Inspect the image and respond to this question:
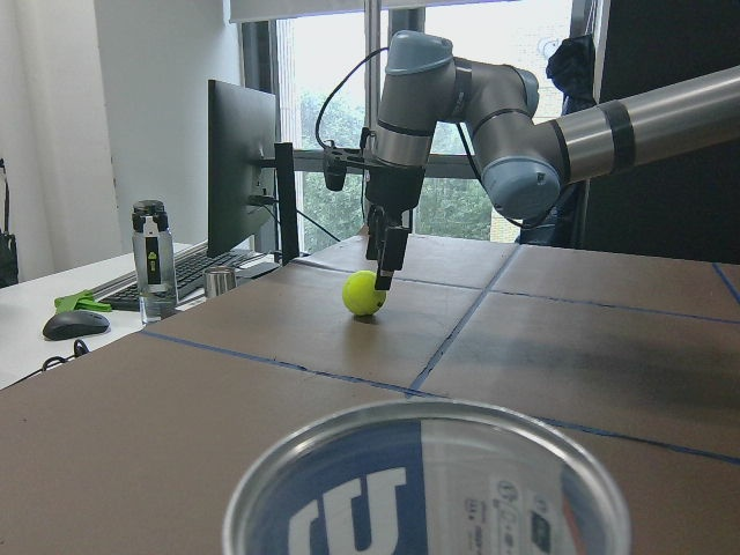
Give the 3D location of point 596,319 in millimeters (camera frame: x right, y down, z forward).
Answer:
(335, 58, 800)

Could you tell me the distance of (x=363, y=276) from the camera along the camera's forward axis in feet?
2.590

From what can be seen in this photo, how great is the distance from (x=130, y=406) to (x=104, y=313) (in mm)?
615

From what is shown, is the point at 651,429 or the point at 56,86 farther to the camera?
the point at 56,86

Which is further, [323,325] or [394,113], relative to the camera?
[323,325]

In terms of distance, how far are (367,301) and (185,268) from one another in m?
0.731

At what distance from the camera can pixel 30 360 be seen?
871mm

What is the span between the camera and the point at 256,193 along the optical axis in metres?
1.222

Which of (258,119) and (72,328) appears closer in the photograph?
(72,328)

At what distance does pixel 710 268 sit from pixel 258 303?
90.4cm

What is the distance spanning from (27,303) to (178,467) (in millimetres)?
896

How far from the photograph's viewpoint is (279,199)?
4.020 ft

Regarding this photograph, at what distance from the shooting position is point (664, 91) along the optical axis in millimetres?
562

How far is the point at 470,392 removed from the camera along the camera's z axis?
0.582 meters

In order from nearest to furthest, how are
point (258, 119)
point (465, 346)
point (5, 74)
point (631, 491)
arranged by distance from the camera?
1. point (631, 491)
2. point (465, 346)
3. point (258, 119)
4. point (5, 74)

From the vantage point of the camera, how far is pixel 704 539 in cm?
37.7

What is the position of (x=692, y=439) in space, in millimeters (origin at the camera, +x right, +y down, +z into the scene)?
(298, 148, 497)

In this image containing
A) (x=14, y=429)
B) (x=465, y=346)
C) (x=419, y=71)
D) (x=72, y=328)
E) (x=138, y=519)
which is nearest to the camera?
(x=138, y=519)

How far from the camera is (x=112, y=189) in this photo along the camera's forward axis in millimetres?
2235

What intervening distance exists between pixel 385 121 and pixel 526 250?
68.9cm

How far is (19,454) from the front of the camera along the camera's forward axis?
465 millimetres

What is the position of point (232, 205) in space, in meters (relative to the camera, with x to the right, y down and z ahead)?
(-0.275, -0.151, 1.074)

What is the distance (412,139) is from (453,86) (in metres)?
0.075
